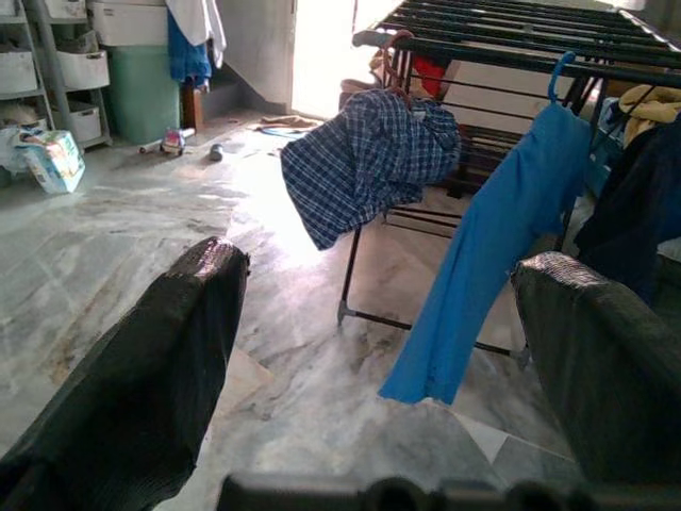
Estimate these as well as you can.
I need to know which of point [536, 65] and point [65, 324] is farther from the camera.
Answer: point [65, 324]
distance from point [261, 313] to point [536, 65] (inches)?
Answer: about 38.3 inches
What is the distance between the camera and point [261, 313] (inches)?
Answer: about 51.6 inches
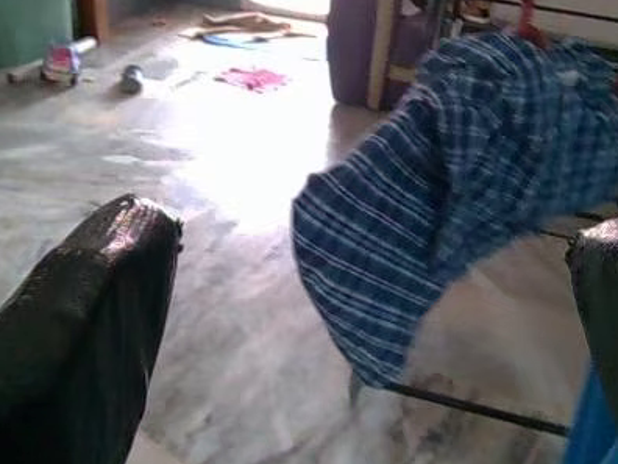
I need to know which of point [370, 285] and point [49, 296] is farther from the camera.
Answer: point [370, 285]
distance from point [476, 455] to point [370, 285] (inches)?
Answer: about 24.7 inches
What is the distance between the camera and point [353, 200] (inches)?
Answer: about 20.7 inches
